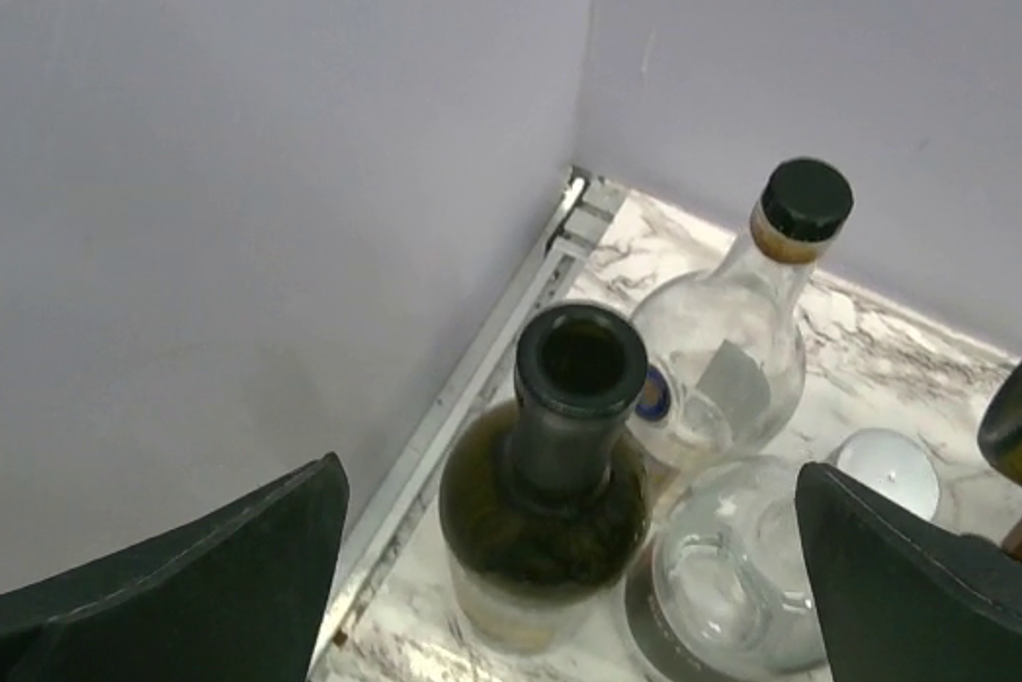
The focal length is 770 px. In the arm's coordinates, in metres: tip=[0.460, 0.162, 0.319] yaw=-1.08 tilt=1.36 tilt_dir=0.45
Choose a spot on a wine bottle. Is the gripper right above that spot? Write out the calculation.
Wine bottle: at (542, 534)
Where the gripper would land: (528, 605)
Offset right in the picture ≈ 0.001 m
Offset up in the picture ≈ 0.017 m
Picture right, in the arm's axes = (cos(yaw), sin(yaw)) = (cos(-1.08), sin(-1.08)) = (0.471, -0.882)
Picture up, in the arm's axes = (-sin(yaw), cos(yaw)) = (0.882, 0.471)
Move = offset right × picture right + offset up × picture up = 0.001 × (0.471, -0.882) + 0.017 × (0.882, 0.471) = (0.015, 0.007) m
New position = tip + move = (0.460, 0.162) + (0.015, 0.007) = (0.475, 0.169) m
Distance to move = √(0.015² + 0.007²) = 0.017 m
Lined up (within 0.02 m)? 0.017 < 0.02, so yes
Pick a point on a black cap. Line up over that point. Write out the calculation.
Black cap: at (809, 198)
Where the gripper would land: (528, 605)
Offset right in the picture ≈ 0.080 m
Offset up in the picture ≈ 0.115 m
Picture right, in the arm's axes = (cos(yaw), sin(yaw)) = (cos(-1.08), sin(-1.08)) = (0.471, -0.882)
Picture up, in the arm's axes = (-sin(yaw), cos(yaw)) = (0.882, 0.471)
Move = offset right × picture right + offset up × picture up = 0.080 × (0.471, -0.882) + 0.115 × (0.882, 0.471) = (0.139, -0.016) m
New position = tip + move = (0.460, 0.162) + (0.139, -0.016) = (0.599, 0.146) m
Distance to move = √(0.139² + (-0.016)²) = 0.140 m
Lined up already (within 0.02 m)? 0.140 ≥ 0.02, so no
